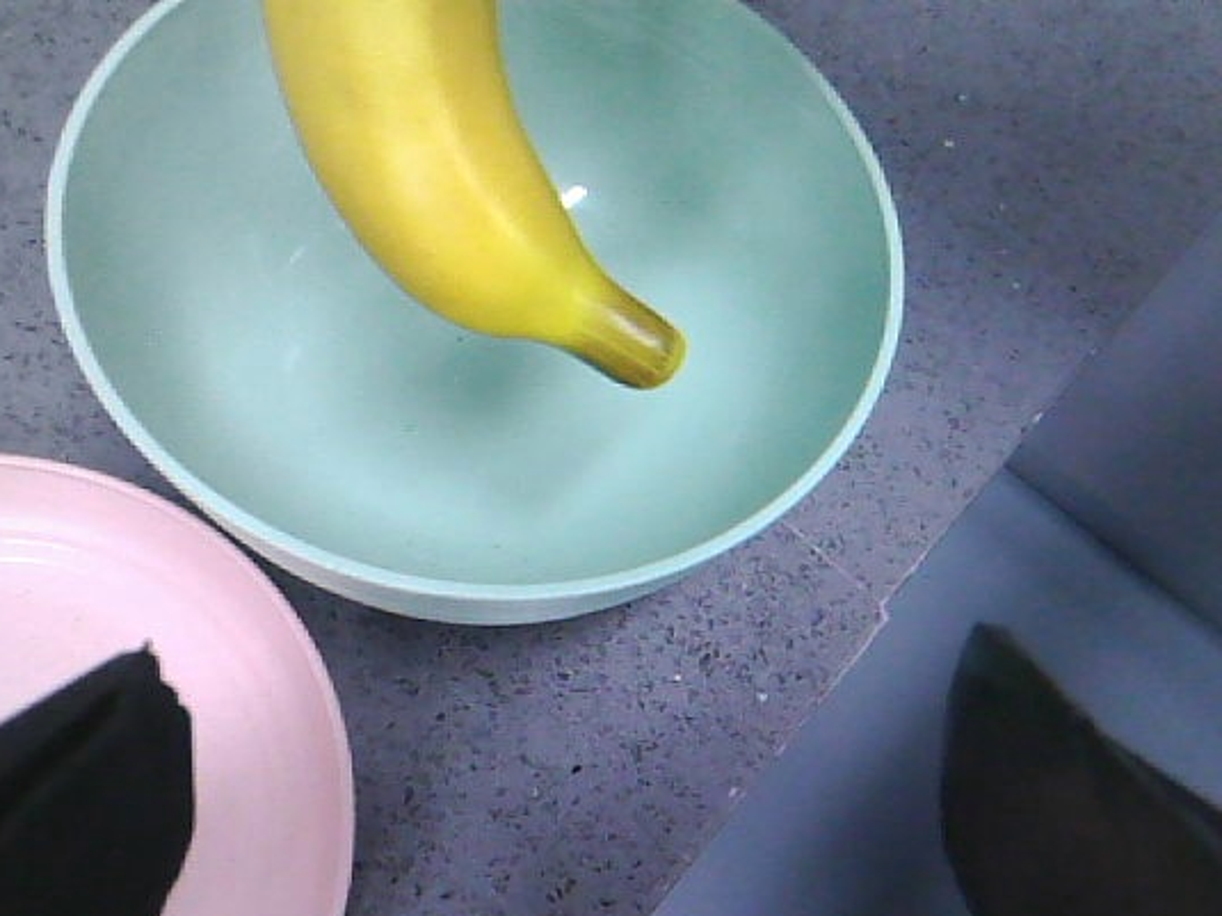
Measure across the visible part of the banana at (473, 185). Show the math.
Physical size ~ 3.6 cm
Edge pixels: (366, 246), (536, 151)
Apparent size = sqrt((536 - 366)**2 + (246 - 151)**2) = 195 px
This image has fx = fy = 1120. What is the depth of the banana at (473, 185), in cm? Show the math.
Distance = focal length * physical size / apparent size = 1120 * 3.6 / 195 = 20.7 cm
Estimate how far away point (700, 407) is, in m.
0.320
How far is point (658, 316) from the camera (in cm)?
23.5
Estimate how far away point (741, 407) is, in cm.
30.7
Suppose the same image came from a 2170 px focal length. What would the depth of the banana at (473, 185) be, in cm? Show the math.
Distance = focal length * physical size / apparent size = 2170 * 3.6 / 195 = 40.1 cm
